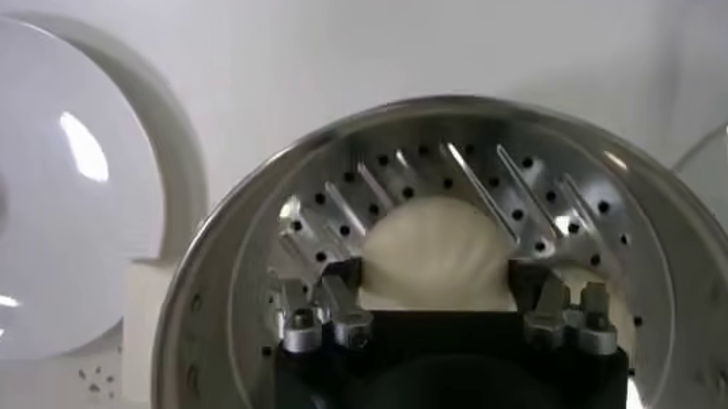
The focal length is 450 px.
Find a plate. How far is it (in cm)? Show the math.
Pixel: (69, 197)
Edges: (69, 45), (69, 349)
Span in pixels = 349 - 45 = 304 px
True span ≈ 28.4 cm
Depth = focal length × true span / span in pixels = 450 × 28.4 / 304 = 42.0 cm
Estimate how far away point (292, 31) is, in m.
0.40
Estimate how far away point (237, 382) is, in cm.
28.6
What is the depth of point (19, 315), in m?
0.43
